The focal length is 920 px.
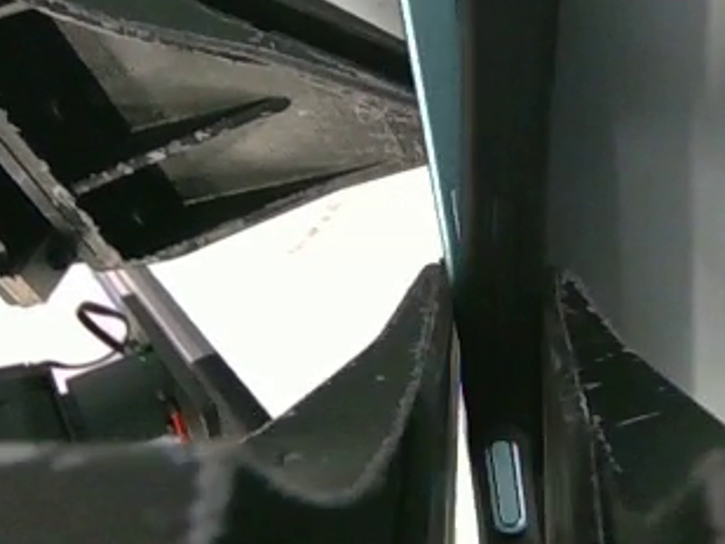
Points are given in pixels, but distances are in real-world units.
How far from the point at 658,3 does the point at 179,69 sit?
9.7cm

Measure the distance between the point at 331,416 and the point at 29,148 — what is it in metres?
0.125

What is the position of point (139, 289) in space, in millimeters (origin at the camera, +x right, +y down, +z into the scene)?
(-158, 11, 698)

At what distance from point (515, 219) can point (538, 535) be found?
0.051 m

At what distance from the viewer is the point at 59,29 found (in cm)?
18.8

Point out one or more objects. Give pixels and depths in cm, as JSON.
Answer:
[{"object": "phone case", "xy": [512, 8], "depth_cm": 11.7}]

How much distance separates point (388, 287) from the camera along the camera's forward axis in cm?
27.9

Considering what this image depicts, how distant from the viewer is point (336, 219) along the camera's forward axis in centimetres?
29.6

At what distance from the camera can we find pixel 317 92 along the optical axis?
0.604 ft

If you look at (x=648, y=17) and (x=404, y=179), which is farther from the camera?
(x=404, y=179)

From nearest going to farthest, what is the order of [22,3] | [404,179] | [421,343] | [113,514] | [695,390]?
[113,514] → [421,343] → [695,390] → [22,3] → [404,179]

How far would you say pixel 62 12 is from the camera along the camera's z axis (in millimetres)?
171

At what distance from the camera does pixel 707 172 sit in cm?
14.0

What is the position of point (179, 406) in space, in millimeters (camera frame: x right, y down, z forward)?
(-120, 89, 657)

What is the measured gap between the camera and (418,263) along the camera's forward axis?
0.832 ft

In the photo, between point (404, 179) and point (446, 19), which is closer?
point (446, 19)

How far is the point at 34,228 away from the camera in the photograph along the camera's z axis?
0.696 feet

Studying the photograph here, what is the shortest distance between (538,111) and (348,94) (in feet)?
0.220
